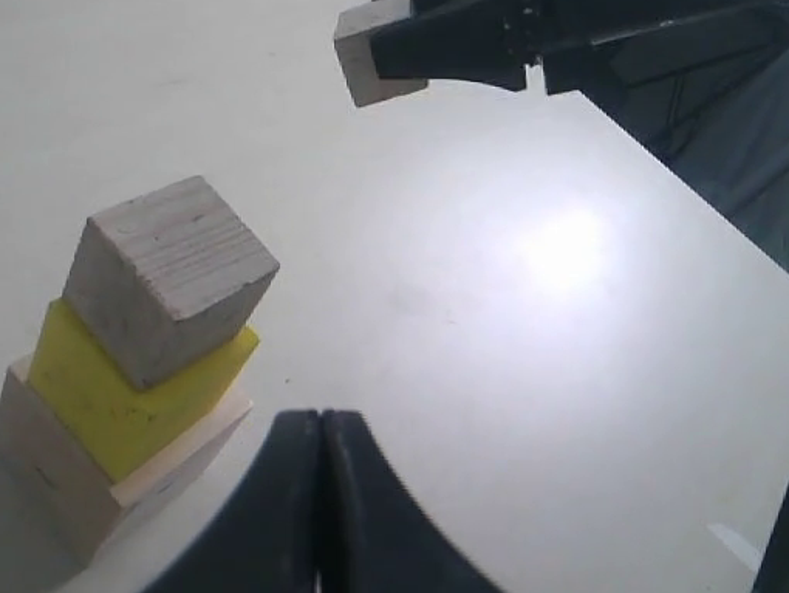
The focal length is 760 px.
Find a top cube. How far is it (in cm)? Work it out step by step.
Location: (172, 274)
Opposite edges: (92, 331), (237, 217)
Span in the image = sqrt((237 - 92)^2 + (331 - 217)^2) = 184 px
Physical span: about 6.7 cm
Depth = focal length * physical span / span in the image = 760 * 6.7 / 184 = 27.7 cm
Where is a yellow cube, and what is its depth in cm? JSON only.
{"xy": [121, 423], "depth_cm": 28.8}
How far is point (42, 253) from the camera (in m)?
0.46
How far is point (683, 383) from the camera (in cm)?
63.1
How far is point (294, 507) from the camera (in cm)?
8.6
